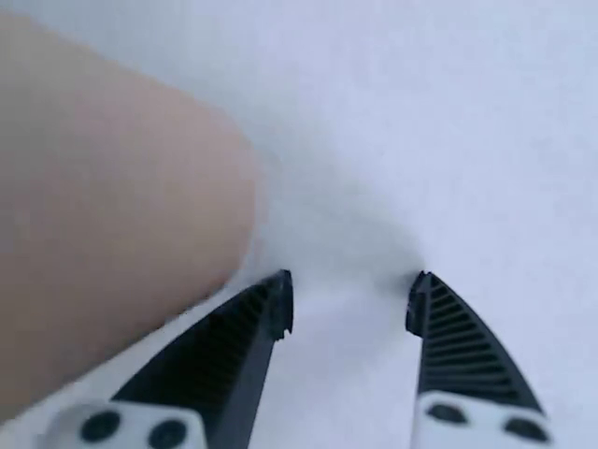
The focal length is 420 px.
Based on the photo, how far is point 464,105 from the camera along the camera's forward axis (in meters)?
0.12

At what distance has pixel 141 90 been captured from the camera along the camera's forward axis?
114mm

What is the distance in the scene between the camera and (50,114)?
110 millimetres

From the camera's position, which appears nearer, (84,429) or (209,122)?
(84,429)

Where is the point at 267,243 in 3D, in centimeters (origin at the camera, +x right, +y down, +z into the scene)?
(-0.8, 0.8, 13.3)

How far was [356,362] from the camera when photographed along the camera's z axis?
149mm

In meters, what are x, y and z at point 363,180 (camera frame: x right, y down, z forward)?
(0.021, -0.012, 0.127)

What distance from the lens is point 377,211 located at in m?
0.13

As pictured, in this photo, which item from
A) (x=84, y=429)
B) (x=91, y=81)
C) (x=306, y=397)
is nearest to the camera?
(x=84, y=429)

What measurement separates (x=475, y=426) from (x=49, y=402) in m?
0.14

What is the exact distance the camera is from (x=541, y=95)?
0.392ft

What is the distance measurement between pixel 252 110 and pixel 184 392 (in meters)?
0.07

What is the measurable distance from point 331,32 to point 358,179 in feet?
0.14

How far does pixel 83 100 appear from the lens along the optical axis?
0.365ft

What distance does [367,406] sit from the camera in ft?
0.51

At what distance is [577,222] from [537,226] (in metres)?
0.01

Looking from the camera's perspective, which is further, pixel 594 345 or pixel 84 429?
pixel 594 345

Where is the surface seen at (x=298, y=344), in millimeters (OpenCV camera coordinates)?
(2, 43, 145)

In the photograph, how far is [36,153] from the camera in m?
0.11

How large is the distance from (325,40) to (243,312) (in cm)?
7.5

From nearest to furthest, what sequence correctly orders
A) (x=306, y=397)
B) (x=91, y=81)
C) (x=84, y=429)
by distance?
(x=84, y=429), (x=91, y=81), (x=306, y=397)

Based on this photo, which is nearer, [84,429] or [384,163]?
[84,429]

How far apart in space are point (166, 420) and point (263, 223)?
6.6 cm
